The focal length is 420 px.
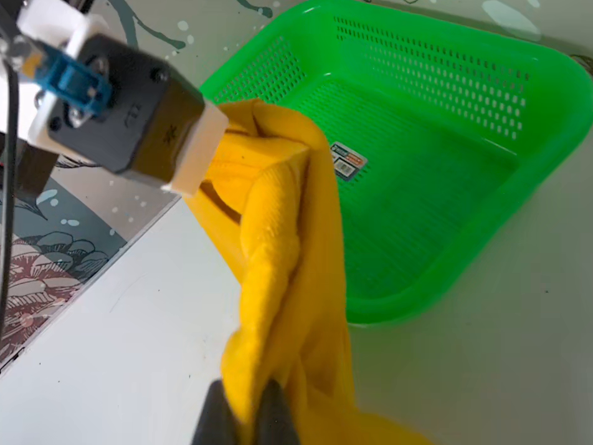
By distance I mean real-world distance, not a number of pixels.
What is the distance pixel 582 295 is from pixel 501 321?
0.192ft

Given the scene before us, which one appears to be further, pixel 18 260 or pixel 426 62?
pixel 18 260

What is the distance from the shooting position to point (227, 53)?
1.843ft

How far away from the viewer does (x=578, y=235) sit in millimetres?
371

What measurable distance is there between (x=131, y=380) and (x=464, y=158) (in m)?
0.402

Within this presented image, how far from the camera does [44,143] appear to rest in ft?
0.347

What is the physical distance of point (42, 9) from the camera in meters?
0.124

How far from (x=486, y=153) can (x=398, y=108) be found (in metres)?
0.113

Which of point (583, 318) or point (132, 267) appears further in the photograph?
point (132, 267)

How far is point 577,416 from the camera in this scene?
1.037ft

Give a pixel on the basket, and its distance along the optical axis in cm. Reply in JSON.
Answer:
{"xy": [579, 104], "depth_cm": 31.6}

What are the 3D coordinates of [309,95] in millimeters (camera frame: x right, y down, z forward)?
(16, -164, 566)

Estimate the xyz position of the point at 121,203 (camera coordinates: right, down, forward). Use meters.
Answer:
(-0.255, -0.027, 0.582)

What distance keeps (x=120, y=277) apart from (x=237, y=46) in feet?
1.093

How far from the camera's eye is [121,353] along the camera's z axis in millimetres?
465

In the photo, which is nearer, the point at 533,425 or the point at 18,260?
the point at 533,425

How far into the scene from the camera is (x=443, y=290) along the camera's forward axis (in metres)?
0.304

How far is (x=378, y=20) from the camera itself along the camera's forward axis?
0.458 m
